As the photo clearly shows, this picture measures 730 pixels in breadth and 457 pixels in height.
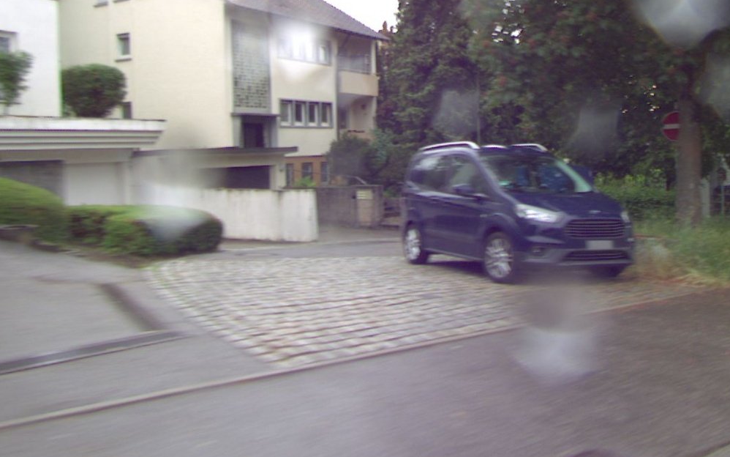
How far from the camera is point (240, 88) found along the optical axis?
2763 cm

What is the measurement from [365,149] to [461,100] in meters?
3.90

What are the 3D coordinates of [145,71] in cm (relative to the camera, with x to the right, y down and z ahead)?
(-888, -611, 2904)

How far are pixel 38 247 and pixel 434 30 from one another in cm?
2014

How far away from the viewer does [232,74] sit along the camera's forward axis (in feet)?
88.6

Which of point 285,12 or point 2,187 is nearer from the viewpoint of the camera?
point 2,187

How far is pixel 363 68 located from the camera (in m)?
34.3

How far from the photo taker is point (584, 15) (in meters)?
10.0

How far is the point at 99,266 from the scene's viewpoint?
8481 mm

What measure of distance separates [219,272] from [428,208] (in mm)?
3420

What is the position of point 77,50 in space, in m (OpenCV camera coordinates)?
(-12.53, -7.45, 31.32)

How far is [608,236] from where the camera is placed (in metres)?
8.21

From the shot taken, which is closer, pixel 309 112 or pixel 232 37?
pixel 232 37

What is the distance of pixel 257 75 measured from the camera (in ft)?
93.3

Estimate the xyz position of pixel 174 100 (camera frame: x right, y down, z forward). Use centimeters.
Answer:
(-748, -482, 2832)

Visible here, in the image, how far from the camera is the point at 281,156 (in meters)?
25.8

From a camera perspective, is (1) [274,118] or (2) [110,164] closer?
(2) [110,164]

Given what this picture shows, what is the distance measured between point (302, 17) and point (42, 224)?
829 inches

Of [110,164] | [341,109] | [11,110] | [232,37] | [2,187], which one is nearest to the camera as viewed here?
[2,187]

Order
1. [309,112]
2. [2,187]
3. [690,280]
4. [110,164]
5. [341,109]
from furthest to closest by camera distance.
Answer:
[341,109], [309,112], [110,164], [2,187], [690,280]

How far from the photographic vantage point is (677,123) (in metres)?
14.5

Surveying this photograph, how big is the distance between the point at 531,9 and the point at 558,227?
4.47 meters

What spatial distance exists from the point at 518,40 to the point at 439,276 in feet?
13.4
